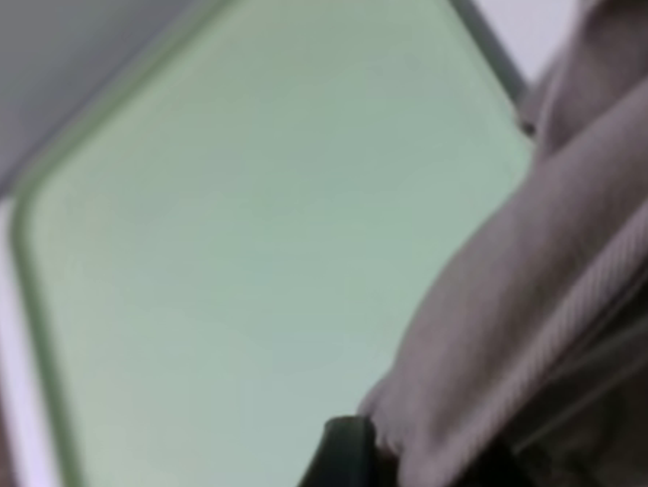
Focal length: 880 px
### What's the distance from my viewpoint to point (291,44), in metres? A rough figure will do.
Maybe 0.40 m.

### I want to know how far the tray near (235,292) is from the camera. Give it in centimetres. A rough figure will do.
38 cm or so.

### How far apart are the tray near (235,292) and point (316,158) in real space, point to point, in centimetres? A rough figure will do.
Straight line: 7 cm.

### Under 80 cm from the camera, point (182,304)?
yes

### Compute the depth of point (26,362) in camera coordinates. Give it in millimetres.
It's about 452 mm away.

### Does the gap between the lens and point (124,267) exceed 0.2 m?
yes

